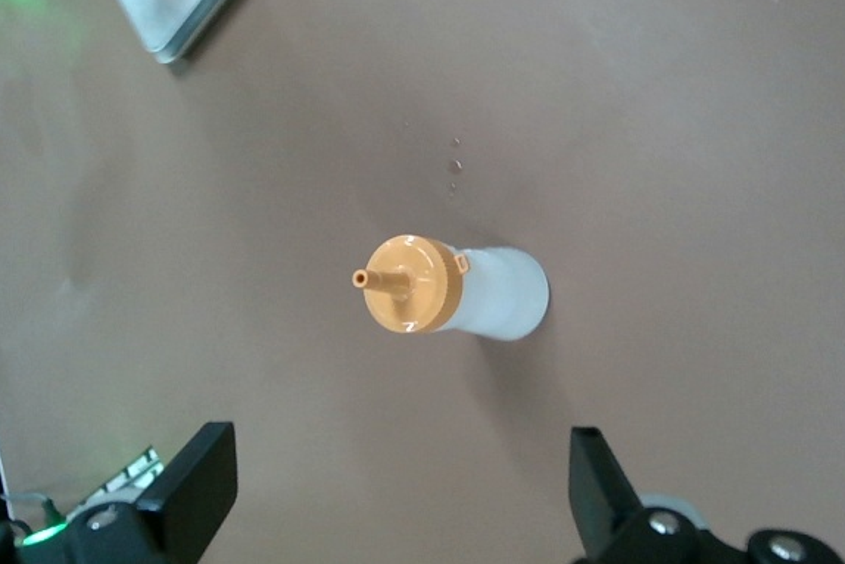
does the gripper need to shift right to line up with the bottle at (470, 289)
Yes.
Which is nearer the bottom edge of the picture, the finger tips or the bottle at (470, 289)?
The finger tips.
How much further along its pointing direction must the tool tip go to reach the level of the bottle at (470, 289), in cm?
About 15.5 cm.
